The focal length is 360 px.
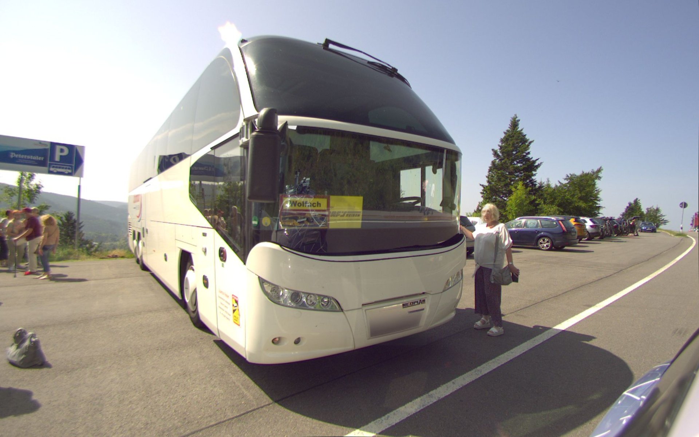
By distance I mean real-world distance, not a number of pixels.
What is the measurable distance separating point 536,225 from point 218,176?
1646 centimetres

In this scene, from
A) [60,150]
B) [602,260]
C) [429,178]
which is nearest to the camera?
[429,178]

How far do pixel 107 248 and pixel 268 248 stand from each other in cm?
1484

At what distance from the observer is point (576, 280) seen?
27.9 feet

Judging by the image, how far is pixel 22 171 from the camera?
13.3m

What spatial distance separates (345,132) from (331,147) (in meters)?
0.17

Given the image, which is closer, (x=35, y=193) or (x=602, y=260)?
(x=602, y=260)

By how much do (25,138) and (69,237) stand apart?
401cm

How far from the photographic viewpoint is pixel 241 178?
12.7ft

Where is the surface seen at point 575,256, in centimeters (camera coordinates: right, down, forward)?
(875, 154, 1369)

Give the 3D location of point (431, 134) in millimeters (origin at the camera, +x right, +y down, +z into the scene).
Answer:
(859, -761, 3565)

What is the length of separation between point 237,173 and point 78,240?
533 inches

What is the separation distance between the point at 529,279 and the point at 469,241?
563 centimetres

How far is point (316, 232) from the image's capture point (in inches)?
115

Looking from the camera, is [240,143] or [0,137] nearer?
[240,143]

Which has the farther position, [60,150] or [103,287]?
[60,150]

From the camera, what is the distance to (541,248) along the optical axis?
16695mm

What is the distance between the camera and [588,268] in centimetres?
1047

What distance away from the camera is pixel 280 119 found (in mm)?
2322

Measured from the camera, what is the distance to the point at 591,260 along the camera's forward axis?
41.0 feet

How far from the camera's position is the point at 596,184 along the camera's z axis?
55.9 metres

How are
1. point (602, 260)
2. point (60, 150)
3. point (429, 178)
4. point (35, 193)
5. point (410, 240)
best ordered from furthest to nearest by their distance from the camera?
point (35, 193)
point (60, 150)
point (602, 260)
point (429, 178)
point (410, 240)

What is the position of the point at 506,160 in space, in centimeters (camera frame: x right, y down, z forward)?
(1592, -515, 3566)
